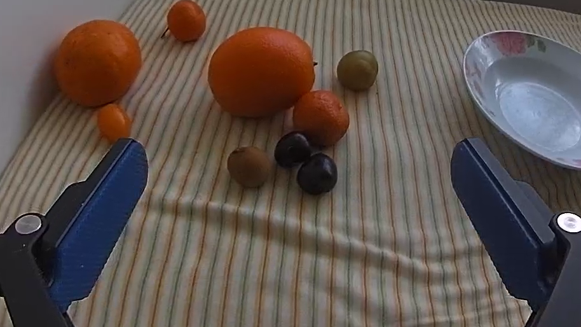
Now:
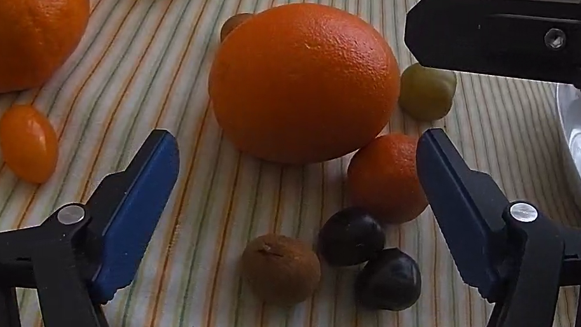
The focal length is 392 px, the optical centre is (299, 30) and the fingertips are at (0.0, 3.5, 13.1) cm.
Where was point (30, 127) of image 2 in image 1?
[116, 114]
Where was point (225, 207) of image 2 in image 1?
[223, 143]
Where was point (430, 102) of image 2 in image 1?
[358, 77]
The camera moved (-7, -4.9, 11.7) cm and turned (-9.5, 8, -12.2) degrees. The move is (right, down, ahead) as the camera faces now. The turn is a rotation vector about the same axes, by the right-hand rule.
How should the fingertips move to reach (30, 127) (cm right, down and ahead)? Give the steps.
Same point in image 1: (116, 114)
Lens distortion: too large to triangulate
Estimated depth ≈ 11.2 cm
Right of the camera ≈ -9.5 cm
Down from the camera ≈ 3.4 cm
Offset = (right, down, depth) - fingertips = (-9.5, 3.4, 11.2) - (0.0, 3.5, 13.1) = (-9.5, -0.1, -1.9) cm
Between the fingers? no
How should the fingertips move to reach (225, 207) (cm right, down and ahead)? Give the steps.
Same point in image 1: (223, 143)
Lens distortion: significant, but it mostly cancels in the depth
Without the rotation = (223, 143) rotated by (9.5, -8, 12.2) degrees = (152, 54)
Parallax in y = 54 - 207 = -153 px
Pixels from centre = 54 - 30 = 24 px
Depth = (focal length * move down - pixels from centre * move ahead) / parallax = (392 * (-4.9) - 24 * 11.7) / (-153) = (-1920.8 - 280.8) / (-153) = -2201.6 / (-153) = 14.4 cm
Right of the camera ≈ -3.0 cm
Down from the camera ≈ 7.1 cm
Offset = (right, down, depth) - fingertips = (-3.0, 7.1, 14.4) - (0.0, 3.5, 13.1) = (-3.0, 3.6, 1.3) cm
Between the fingers? no
